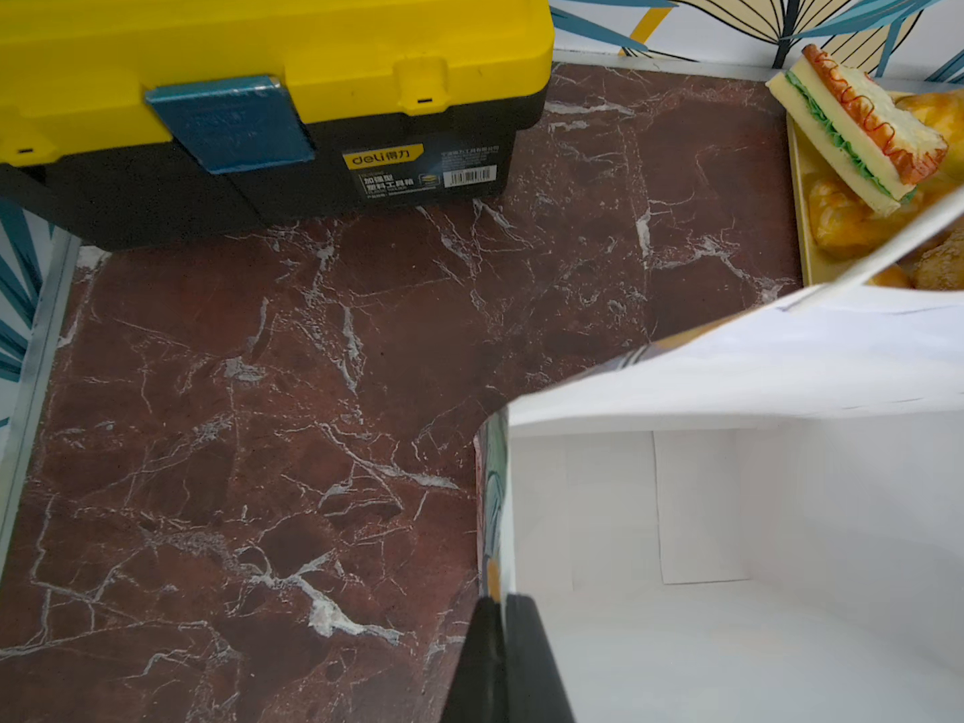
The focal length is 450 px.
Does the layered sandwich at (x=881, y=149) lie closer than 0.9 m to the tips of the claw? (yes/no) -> yes
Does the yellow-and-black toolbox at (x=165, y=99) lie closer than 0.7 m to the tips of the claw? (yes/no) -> yes
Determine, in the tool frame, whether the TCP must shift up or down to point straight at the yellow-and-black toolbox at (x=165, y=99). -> up
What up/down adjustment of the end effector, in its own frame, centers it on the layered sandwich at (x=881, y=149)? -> 0.065 m up
